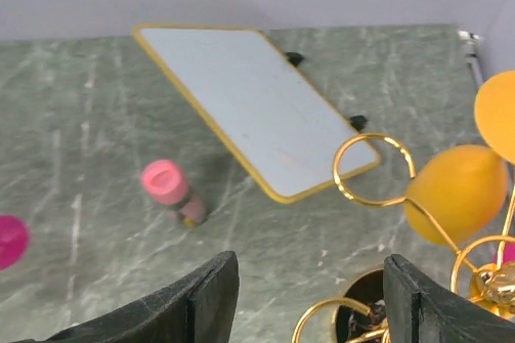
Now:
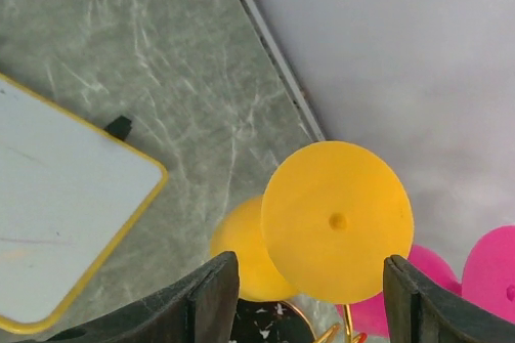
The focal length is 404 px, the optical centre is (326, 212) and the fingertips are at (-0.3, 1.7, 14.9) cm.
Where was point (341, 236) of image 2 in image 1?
out of view
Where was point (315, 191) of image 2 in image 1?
[514, 99]
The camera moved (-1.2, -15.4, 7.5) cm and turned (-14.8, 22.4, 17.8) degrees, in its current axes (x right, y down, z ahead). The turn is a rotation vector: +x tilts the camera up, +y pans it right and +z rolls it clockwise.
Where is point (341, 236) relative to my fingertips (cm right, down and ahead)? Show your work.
Same point in image 1: out of view, so can't triangulate
Estimated depth ≈ 18.6 cm
Right of the camera = (x − centre x) × depth / focal length = (341 − 326) × 18.6 / 404 = 0.7 cm
Down from the camera = (y − centre y) × depth / focal length = (236 − 212) × 18.6 / 404 = 1.1 cm
From the fingertips = (right, down, depth) − fingertips = (0.7, 1.1, 18.6) − (-0.3, 1.7, 14.9) = (1.0, -0.6, 3.7) cm
Between the fingers? no
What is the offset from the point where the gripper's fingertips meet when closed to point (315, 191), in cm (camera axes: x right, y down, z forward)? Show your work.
Same point in image 1: (514, 99)
Lens distortion: small
Corrected for the turn = (514, 99) rotated by (14.8, -22.4, -17.8) degrees = (297, -41)
Parallax in y = -41 − 191 = -232 px
Pixels from centre = -41 − 212 = -253 px
Depth = (focal length × move down − pixels from centre × move ahead) / parallax = (404 × (-15.4) − (-253) × 7.5) / (-232) = (-6221.6 − (-1897.5)) / (-232) = -4324.1 / (-232) = 18.6 cm
Right of the camera = (x − centre x) × depth / focal length = (315 − 326) × 18.6 / 404 = -0.5 cm
Down from the camera = (y − centre y) × depth / focal length = (191 − 212) × 18.6 / 404 = -1.0 cm
From the fingertips = (right, down, depth) − fingertips = (-0.5, -1.0, 18.6) − (-0.3, 1.7, 14.9) = (-0.2, -2.7, 3.7) cm
Between the fingers? no
